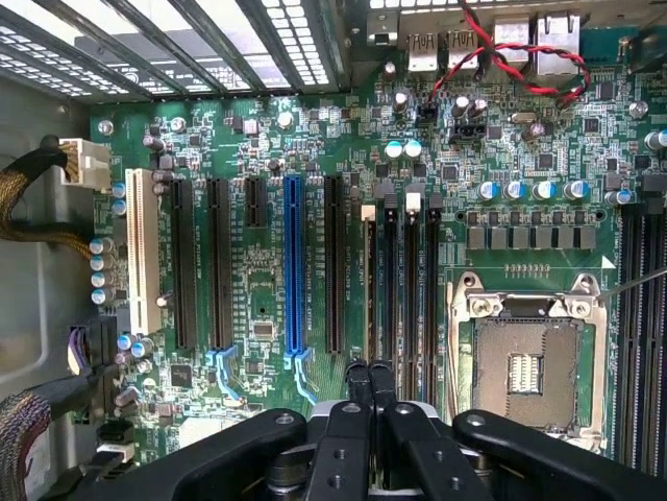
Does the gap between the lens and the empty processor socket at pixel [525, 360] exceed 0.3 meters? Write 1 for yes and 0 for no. 0
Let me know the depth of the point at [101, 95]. 0.210 meters
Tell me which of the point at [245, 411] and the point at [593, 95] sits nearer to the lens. the point at [593, 95]
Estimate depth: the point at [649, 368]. 0.197 meters
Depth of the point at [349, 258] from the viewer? 0.213 meters
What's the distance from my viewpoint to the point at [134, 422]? 0.233 meters
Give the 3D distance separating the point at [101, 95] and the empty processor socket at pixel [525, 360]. 0.256 meters
